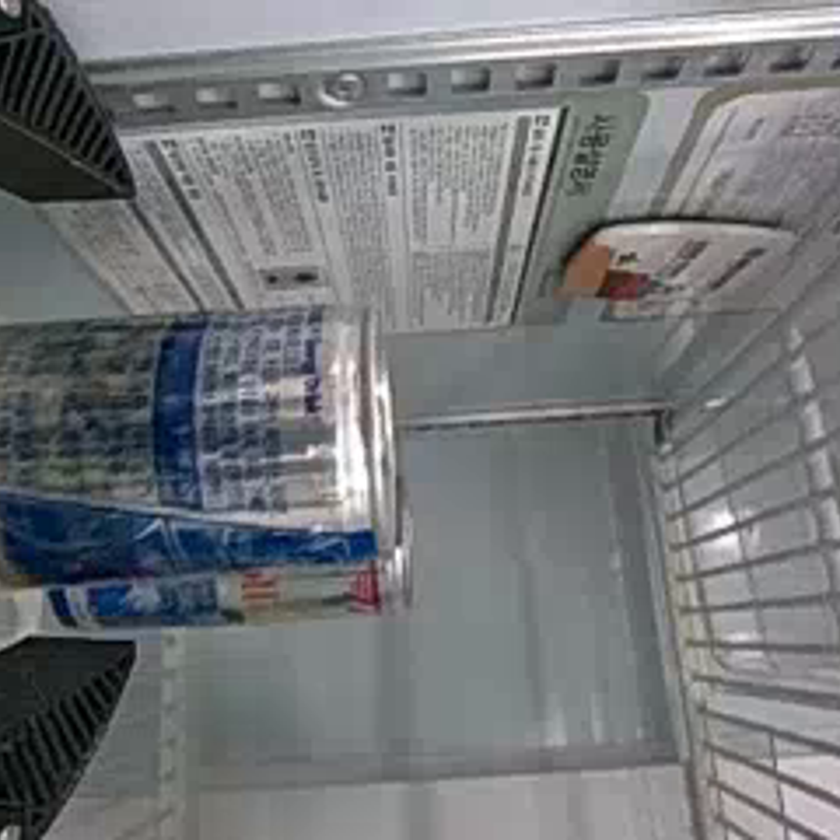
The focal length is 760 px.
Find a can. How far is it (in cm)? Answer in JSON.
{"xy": [127, 446], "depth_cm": 12.8}
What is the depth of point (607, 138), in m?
0.193
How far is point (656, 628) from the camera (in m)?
0.428
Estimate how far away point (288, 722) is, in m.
0.422
